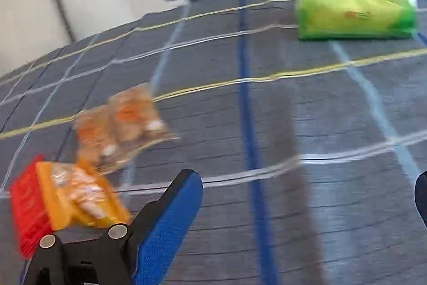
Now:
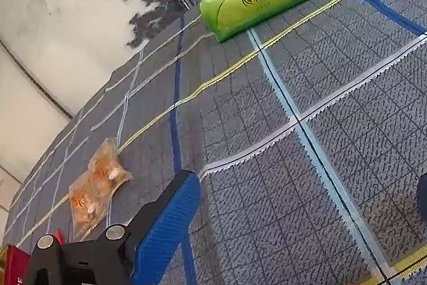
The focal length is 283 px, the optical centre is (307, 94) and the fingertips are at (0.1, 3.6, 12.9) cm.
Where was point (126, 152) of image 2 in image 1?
[167, 106]
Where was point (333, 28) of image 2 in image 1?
[422, 75]
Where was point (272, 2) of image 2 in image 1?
[365, 27]
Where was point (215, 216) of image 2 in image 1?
[312, 207]
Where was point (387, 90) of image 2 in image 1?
out of view
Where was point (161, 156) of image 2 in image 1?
[223, 126]
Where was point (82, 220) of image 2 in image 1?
[91, 160]
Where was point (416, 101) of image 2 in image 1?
out of view
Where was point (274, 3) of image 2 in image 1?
[367, 29]
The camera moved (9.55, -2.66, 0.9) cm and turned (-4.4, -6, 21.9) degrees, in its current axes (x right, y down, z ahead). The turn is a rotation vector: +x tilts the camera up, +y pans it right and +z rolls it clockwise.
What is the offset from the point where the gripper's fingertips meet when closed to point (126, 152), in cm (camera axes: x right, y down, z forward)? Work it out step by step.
In image 1: (167, 106)
Lens distortion: too large to triangulate
Estimated depth ≈ 25.5 cm
Right of the camera ≈ -19.6 cm
Down from the camera ≈ 6.4 cm
From the fingertips = (right, down, depth) - fingertips = (-19.6, 6.4, 25.5) - (0.1, 3.6, 12.9) = (-19.7, 2.8, 12.6) cm
Between the fingers? no
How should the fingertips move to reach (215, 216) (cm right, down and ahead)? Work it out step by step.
In image 1: (312, 207)
Lens distortion: too large to triangulate
Estimated depth ≈ 15.1 cm
Right of the camera ≈ -5.5 cm
Down from the camera ≈ 7.3 cm
From the fingertips = (right, down, depth) - fingertips = (-5.5, 7.3, 15.1) - (0.1, 3.6, 12.9) = (-5.6, 3.7, 2.2) cm
Between the fingers? no
